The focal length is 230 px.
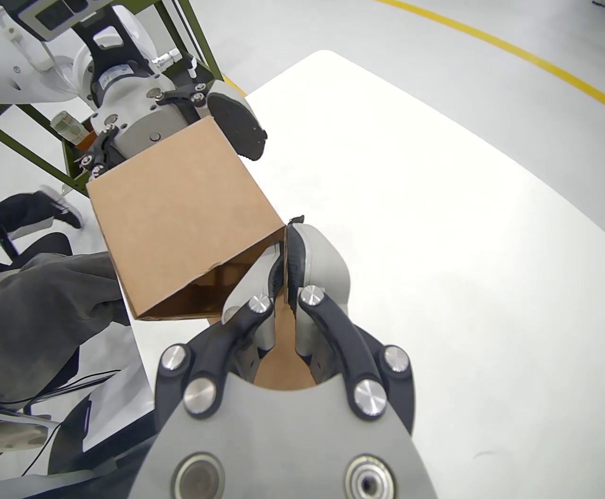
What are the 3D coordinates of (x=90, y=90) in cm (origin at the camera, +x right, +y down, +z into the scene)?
(-19.2, -13.9, 18.9)

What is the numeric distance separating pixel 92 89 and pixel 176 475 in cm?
28.7

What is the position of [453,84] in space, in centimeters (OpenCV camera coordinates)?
(89.0, -88.5, 119.3)

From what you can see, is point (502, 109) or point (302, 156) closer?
point (302, 156)

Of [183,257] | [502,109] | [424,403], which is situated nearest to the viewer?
[183,257]

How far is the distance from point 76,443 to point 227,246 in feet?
2.752

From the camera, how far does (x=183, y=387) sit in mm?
62

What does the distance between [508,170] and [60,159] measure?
2.333m

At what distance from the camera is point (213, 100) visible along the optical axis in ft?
0.507

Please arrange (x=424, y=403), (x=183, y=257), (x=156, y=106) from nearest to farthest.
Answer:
(x=183, y=257)
(x=156, y=106)
(x=424, y=403)

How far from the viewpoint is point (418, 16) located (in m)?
1.469

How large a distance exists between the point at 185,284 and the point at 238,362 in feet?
0.160

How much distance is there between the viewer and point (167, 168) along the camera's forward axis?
4.88 inches

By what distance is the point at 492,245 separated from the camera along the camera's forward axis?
276 millimetres

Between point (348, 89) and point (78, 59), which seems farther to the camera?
point (348, 89)

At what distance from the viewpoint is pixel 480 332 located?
24.4cm

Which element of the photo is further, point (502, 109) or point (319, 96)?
point (502, 109)

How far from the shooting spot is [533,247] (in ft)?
0.867

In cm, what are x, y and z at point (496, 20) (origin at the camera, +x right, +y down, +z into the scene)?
(141.5, -155.4, 134.2)

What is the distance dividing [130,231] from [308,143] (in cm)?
34.2

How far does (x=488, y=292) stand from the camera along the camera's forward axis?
0.257 m

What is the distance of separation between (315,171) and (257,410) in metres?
0.351

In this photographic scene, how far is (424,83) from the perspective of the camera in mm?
1226
